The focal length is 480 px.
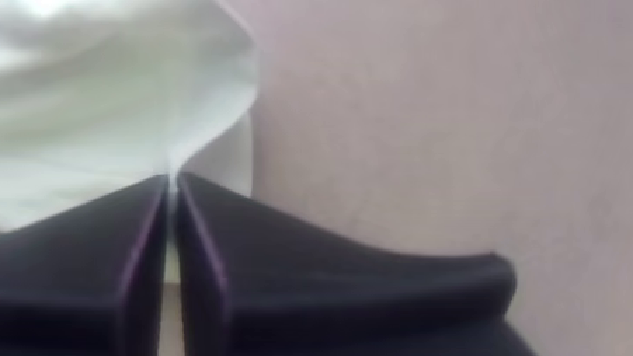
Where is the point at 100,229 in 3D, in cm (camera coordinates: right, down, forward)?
(-3.1, 0.8, 6.5)

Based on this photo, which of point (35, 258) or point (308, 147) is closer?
point (35, 258)

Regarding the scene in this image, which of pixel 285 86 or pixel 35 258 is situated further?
pixel 285 86

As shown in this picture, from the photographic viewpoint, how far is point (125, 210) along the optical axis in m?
0.073

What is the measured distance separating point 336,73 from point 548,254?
8.4cm

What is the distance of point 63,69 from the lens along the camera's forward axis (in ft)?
0.353

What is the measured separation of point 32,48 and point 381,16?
0.093 m

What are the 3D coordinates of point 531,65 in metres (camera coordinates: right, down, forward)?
(0.060, -0.026, 0.121)

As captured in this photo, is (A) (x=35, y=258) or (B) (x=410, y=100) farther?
(B) (x=410, y=100)

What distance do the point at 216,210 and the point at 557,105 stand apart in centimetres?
9.9

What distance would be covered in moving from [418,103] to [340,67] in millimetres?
23

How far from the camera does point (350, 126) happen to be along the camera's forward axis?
0.130 metres

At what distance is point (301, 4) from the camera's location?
0.125 metres

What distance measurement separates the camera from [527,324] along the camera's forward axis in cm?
13.7

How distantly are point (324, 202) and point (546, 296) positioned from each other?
7.7cm

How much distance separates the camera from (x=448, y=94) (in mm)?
125

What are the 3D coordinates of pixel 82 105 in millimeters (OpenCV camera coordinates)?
(-61, -18, 114)

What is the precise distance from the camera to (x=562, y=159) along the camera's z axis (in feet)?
0.411

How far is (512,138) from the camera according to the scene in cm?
12.6

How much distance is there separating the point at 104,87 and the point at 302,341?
9.1 centimetres

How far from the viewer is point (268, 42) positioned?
128 mm
